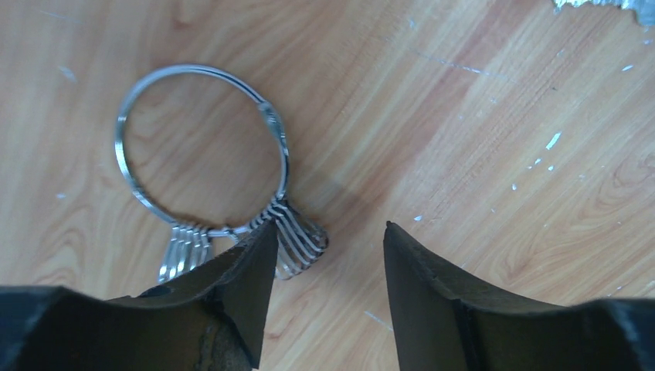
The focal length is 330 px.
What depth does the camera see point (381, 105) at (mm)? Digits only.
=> 147
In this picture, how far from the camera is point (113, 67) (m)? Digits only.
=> 0.144
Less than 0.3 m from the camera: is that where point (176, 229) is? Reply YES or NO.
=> YES
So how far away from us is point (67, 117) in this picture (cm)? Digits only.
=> 15.4
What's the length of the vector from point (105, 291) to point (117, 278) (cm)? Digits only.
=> 1.4
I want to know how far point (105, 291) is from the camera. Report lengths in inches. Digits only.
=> 7.7
